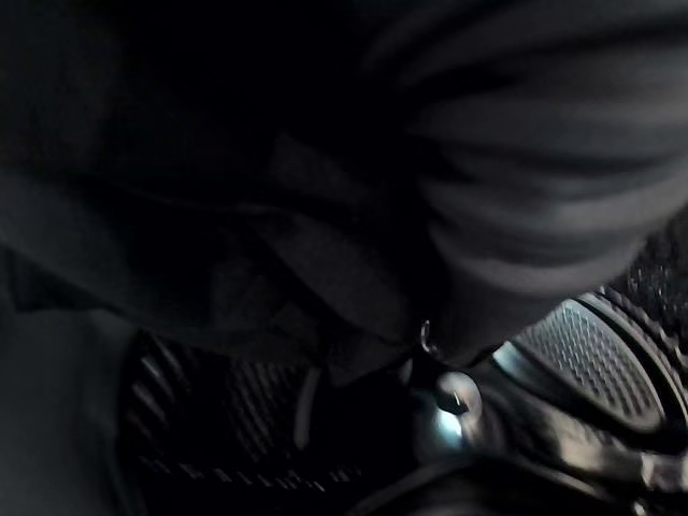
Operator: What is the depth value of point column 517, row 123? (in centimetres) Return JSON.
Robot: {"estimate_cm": 6.4}
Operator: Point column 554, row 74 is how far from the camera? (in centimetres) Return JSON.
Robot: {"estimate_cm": 5.8}
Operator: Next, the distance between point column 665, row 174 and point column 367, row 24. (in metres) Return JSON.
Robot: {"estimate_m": 0.066}
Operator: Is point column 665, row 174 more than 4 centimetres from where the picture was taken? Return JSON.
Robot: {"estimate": true}
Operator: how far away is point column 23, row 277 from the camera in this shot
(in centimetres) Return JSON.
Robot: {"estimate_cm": 10.5}
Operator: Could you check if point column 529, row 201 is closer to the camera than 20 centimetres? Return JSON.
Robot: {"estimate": true}
